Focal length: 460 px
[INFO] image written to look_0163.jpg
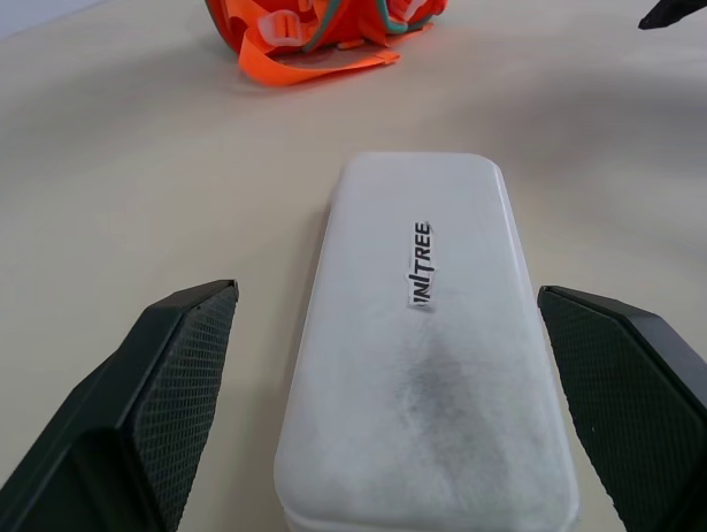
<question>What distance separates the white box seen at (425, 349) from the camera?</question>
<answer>12.5cm</answer>
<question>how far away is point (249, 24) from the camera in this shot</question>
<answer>34.6cm</answer>
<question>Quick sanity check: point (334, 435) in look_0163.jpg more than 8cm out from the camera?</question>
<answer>yes</answer>
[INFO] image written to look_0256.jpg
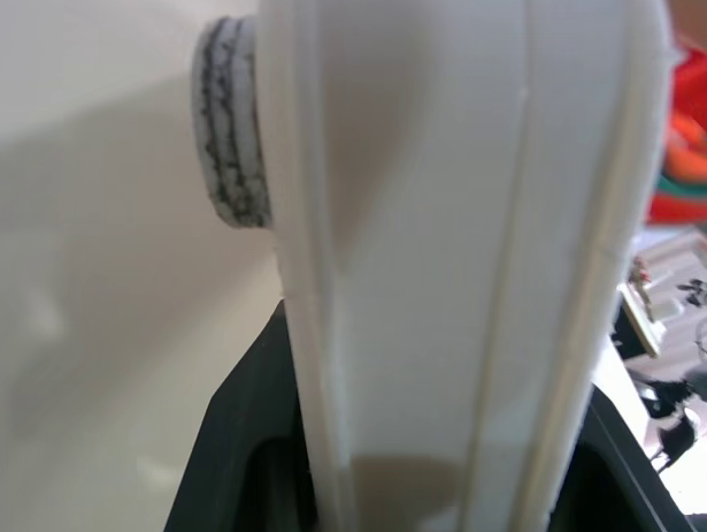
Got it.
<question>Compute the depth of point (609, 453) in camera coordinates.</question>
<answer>6.0cm</answer>
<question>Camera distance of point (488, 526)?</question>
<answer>6.0cm</answer>
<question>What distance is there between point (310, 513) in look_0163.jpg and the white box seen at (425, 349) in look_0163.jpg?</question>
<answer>5.0cm</answer>
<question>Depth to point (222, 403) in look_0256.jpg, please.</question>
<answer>6.3cm</answer>
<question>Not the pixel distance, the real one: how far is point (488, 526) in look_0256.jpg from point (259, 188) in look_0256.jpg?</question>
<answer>5.6cm</answer>
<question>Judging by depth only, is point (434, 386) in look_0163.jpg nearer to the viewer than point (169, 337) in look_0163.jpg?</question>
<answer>no</answer>
